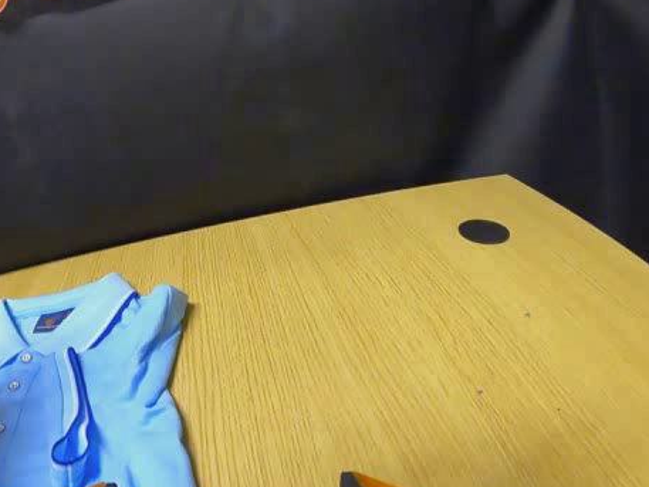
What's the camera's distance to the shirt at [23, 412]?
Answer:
Roughly 0.26m.
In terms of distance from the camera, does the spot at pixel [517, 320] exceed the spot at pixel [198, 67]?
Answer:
no
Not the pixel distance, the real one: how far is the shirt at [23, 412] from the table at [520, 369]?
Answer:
About 0.36m apart.
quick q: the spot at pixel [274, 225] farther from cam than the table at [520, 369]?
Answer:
yes
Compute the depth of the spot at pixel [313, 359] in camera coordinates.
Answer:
About 0.31m from the camera.
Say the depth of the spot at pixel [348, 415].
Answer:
I'd say 0.27m.
